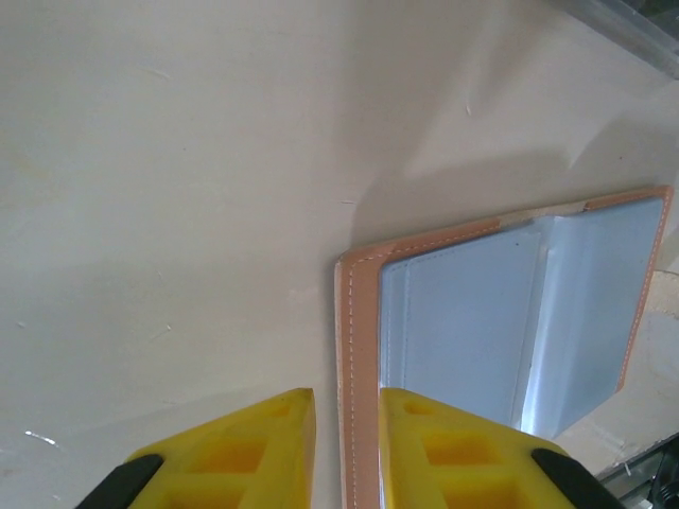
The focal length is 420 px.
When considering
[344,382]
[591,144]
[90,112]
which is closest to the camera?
[90,112]

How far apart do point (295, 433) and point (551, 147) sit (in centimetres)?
12.4

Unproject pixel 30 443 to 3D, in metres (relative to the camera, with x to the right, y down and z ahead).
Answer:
(-0.067, 0.041, 0.089)

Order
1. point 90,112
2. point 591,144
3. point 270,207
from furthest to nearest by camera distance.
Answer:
point 591,144, point 270,207, point 90,112

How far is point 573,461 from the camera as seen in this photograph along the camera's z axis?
6.0 centimetres

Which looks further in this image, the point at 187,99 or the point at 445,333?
the point at 445,333

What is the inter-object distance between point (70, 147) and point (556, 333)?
162 millimetres

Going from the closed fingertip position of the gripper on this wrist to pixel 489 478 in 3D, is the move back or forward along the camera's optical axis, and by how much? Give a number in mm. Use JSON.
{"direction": "back", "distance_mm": 36}

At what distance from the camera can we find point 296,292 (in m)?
0.11

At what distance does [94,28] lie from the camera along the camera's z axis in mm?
73

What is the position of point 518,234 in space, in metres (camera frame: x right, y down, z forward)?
(0.055, -0.006, 0.129)

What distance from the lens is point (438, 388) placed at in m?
0.13

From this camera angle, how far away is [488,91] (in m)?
0.12

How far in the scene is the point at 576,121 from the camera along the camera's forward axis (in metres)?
0.14

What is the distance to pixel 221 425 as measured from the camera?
7.3cm

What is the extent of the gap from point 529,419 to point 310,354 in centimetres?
10.7

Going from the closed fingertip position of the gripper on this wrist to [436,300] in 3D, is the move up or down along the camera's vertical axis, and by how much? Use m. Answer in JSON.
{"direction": "up", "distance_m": 0.021}

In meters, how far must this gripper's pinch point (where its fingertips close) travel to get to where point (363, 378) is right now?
0.03

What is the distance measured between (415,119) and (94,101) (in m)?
0.07

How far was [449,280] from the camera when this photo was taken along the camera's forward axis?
12.1cm

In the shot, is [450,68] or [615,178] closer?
[450,68]

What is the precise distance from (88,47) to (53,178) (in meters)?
0.03

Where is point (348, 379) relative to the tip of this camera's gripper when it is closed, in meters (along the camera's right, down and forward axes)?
(0.001, 0.002, 0.028)

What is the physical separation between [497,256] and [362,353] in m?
0.05

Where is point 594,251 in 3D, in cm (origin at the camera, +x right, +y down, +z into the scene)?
(9.4, -0.1, 15.2)

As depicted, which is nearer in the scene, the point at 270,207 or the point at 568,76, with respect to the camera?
the point at 270,207

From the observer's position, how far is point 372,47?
0.10m
